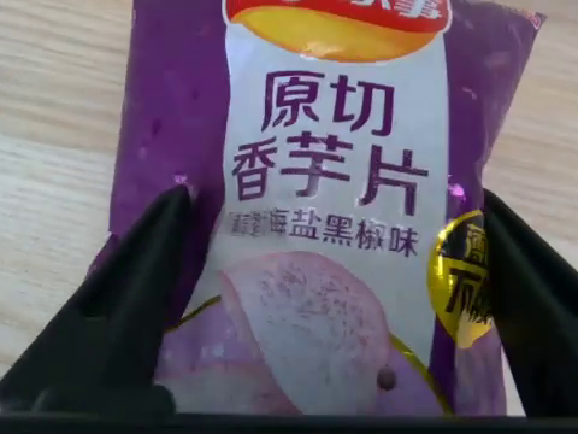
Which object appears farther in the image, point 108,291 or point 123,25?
point 123,25

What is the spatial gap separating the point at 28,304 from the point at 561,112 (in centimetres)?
27.2

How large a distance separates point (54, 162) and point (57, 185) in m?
0.012

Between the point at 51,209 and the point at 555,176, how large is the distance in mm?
240

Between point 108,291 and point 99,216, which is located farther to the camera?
point 99,216

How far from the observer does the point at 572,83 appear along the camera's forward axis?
212 millimetres

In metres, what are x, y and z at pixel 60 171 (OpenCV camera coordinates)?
(-0.104, -0.021, 0.181)

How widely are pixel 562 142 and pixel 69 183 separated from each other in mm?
243

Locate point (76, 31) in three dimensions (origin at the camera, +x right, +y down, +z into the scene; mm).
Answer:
(-109, -95, 204)

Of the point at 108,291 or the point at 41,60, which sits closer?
the point at 108,291

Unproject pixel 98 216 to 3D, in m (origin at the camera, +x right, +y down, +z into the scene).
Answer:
(-0.084, 0.000, 0.176)

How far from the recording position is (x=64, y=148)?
185 millimetres

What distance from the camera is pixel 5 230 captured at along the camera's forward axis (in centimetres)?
17.3

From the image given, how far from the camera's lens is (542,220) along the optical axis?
0.187 metres

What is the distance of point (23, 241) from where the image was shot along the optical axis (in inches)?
6.76

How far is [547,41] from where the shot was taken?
0.723 ft

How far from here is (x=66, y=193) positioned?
178mm

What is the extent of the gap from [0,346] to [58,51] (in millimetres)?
141

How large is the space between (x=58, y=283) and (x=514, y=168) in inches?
8.55

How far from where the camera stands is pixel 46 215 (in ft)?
0.575

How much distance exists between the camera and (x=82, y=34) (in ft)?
0.668
